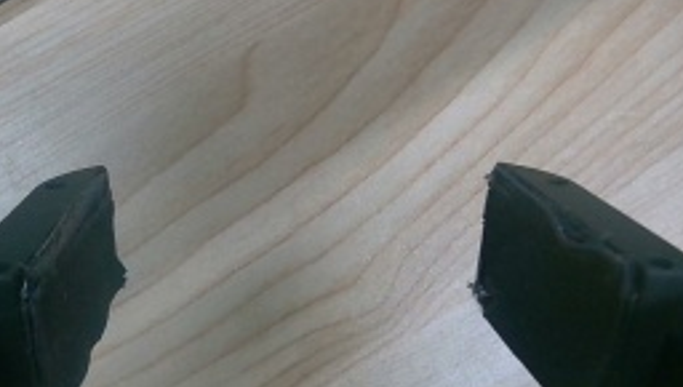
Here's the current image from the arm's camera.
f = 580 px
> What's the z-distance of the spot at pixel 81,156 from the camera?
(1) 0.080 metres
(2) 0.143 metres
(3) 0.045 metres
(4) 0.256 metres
(2)
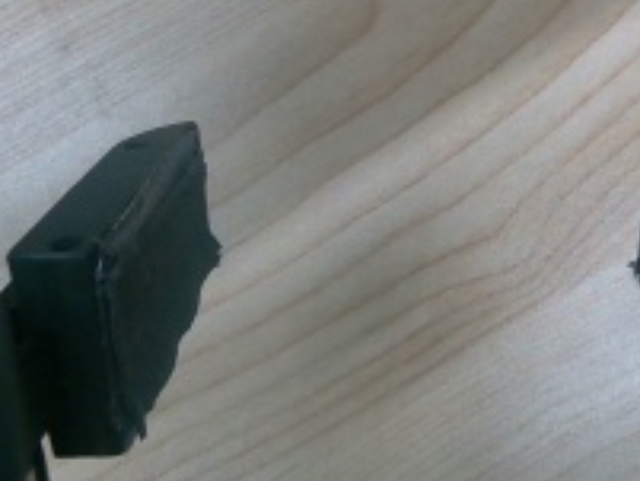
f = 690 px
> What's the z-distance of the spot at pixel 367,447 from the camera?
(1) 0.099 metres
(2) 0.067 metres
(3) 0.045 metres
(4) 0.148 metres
(4)
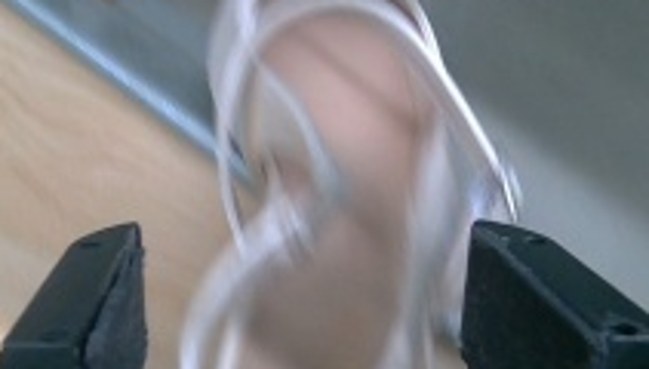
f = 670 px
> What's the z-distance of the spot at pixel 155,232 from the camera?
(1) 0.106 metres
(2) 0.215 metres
(2)
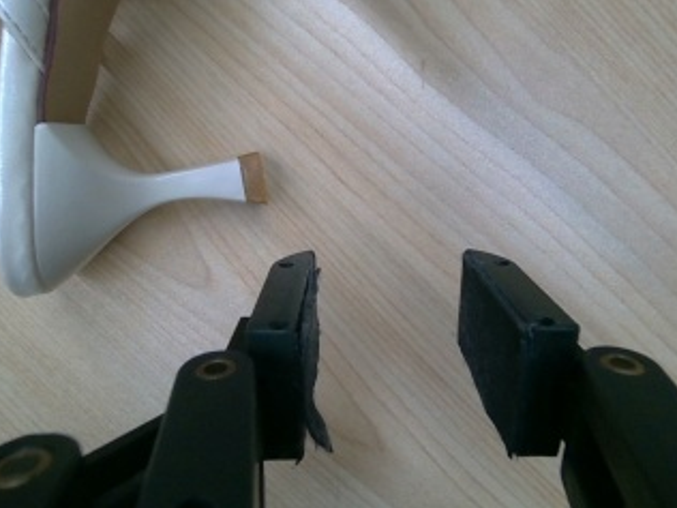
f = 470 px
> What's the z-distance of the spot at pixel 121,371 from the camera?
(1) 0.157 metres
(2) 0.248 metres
(1)
